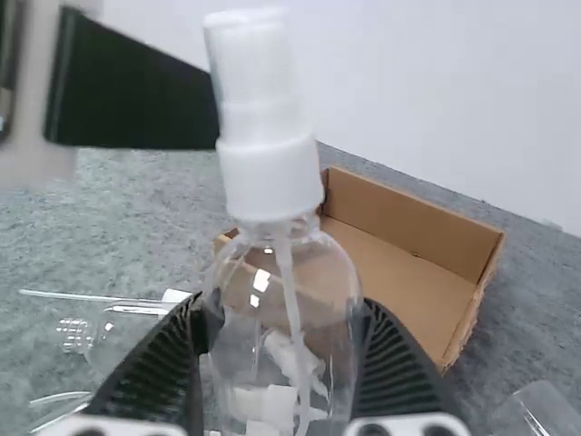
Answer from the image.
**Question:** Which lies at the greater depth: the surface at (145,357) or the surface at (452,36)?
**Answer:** The surface at (452,36)

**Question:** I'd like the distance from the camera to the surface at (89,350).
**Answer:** 9.9 inches

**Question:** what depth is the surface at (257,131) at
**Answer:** 3.2 inches

